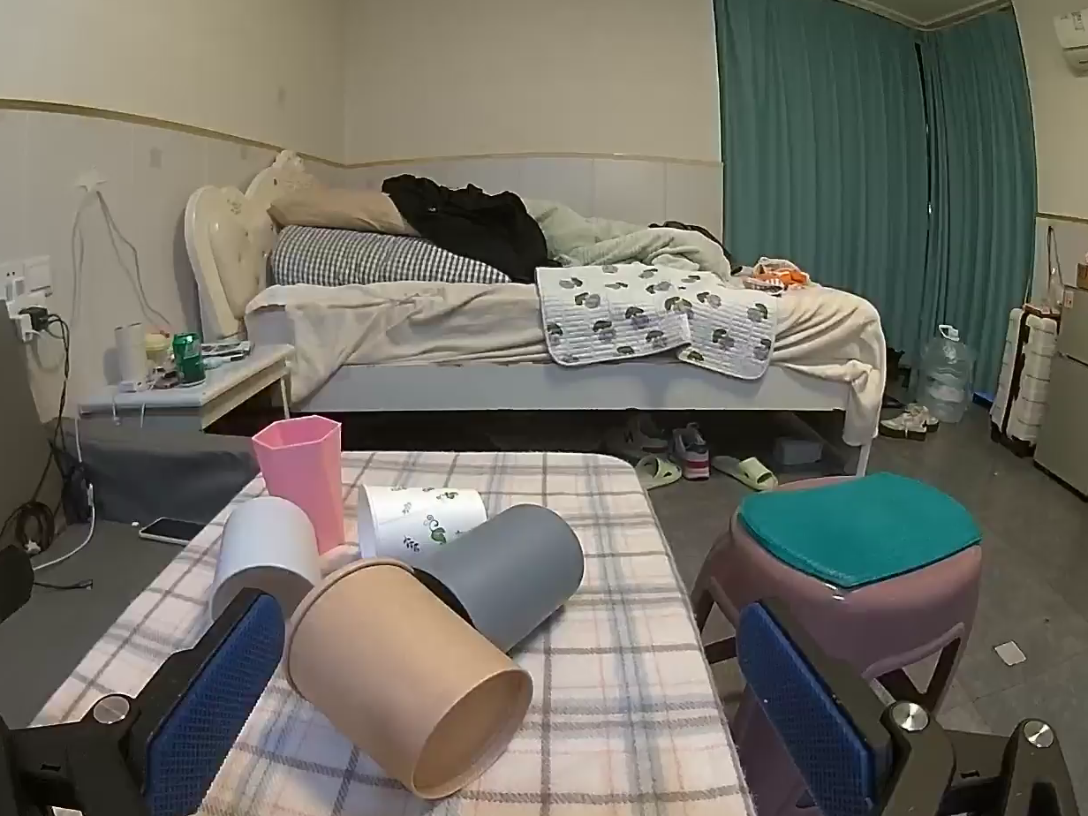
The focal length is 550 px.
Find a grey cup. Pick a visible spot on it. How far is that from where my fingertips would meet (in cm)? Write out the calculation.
Where the fingertips would meet: at (516, 587), depth ≈ 12.9 cm
Grey cup: at (505, 574), depth ≈ 28.5 cm
Forward = object depth - fingertip depth = 28.5 - 12.9 = 15.6 cm
Right of the fingertips ≈ -0.5 cm
Down from the fingertips ≈ 3.6 cm
Distance = √(forward² + right² + down²) = √(15.6² + (-0.5)² + 3.6²) = 16.0 cm
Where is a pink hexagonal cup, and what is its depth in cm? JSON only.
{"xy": [304, 477], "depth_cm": 37.5}
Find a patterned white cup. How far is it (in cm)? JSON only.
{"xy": [426, 521], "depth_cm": 35.3}
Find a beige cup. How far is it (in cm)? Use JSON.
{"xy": [408, 684], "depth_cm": 19.1}
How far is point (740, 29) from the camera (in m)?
2.281
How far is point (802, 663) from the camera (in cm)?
7.7
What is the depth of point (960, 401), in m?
2.030
